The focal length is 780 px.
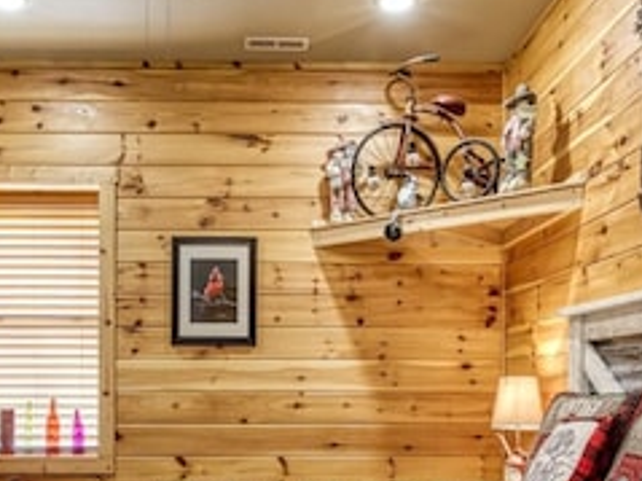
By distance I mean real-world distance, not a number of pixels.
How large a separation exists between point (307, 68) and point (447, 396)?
1.94 metres

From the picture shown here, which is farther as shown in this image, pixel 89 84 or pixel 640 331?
pixel 89 84

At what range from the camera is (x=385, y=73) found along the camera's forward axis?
4.53 m

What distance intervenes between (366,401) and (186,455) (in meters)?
1.02

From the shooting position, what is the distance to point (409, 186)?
3995 millimetres

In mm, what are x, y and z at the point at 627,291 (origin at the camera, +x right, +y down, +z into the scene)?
(1105, 209, 3033)

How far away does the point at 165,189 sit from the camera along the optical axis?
429 centimetres

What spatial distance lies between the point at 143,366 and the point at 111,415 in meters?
0.32

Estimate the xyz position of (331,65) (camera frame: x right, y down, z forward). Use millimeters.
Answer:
(30, -920, 4501)

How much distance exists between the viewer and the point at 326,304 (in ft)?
14.1

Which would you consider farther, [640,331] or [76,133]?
[76,133]

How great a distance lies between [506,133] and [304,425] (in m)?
1.77

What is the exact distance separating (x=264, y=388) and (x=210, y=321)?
47 centimetres

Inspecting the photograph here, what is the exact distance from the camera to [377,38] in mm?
4244

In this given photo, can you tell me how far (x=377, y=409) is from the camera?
4.24 m

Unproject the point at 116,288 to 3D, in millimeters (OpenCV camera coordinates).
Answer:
(-1124, 269, 4177)

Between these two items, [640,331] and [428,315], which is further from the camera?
[428,315]

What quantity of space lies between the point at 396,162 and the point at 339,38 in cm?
68

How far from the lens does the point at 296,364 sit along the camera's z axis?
4.23 m

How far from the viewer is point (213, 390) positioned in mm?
4146

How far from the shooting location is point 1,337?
13.9 ft
